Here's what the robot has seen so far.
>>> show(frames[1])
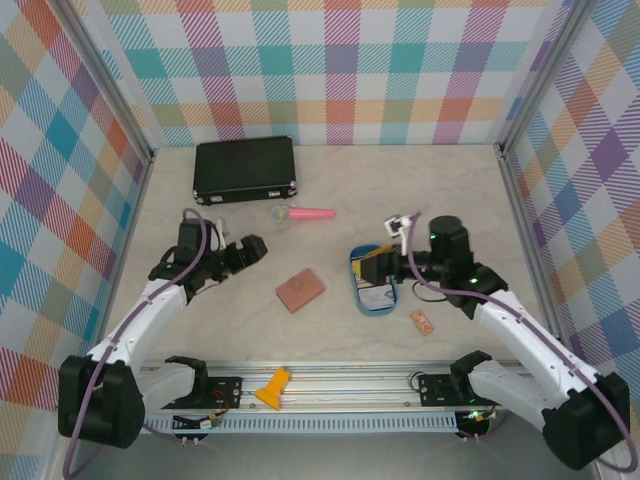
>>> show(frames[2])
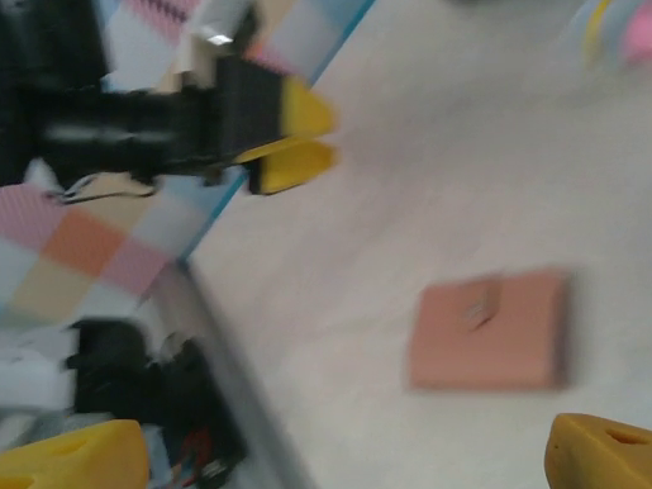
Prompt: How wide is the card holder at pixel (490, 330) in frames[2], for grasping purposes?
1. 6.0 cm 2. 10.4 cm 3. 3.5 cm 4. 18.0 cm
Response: 2

